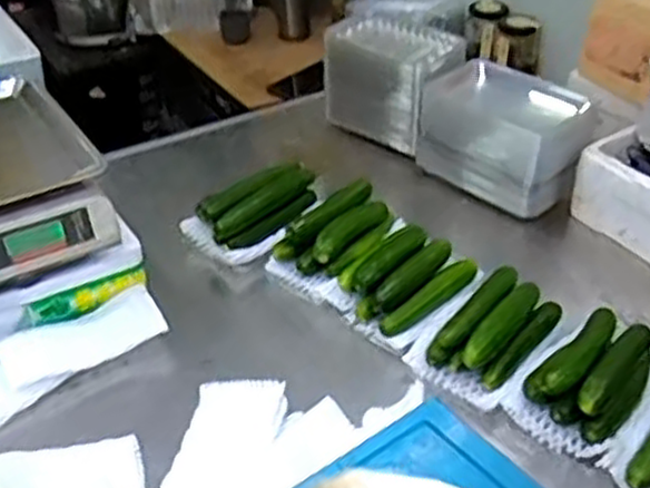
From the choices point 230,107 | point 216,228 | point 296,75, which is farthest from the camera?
point 296,75

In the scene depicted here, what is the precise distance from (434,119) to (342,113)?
0.184 m

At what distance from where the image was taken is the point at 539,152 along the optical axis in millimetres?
1003

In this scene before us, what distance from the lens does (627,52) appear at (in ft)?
3.472

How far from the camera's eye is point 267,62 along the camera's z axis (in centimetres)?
179.3

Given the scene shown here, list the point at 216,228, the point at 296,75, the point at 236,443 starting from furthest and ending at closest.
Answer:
the point at 296,75 → the point at 216,228 → the point at 236,443

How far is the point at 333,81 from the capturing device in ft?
4.019

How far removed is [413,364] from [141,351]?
28.6 cm

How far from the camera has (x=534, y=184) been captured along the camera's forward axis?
3.364ft

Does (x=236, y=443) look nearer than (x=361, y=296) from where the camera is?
Yes

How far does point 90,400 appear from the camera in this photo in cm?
83.8

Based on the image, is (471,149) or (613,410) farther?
(471,149)

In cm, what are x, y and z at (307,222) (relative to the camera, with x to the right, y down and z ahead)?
(-2.0, -2.5, 95.3)

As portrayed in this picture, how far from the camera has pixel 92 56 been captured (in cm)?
186.4

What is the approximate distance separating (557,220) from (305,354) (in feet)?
1.322

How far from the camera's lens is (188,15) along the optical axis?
5.459 feet

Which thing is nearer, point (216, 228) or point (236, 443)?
point (236, 443)

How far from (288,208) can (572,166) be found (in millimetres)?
370

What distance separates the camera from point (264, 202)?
1007mm

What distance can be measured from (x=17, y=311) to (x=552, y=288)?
2.102 feet

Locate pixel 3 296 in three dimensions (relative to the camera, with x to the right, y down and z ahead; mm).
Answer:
(-325, 54, 838)

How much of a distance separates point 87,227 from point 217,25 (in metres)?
0.962

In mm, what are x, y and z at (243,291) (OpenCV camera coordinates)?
(-94, 55, 955)
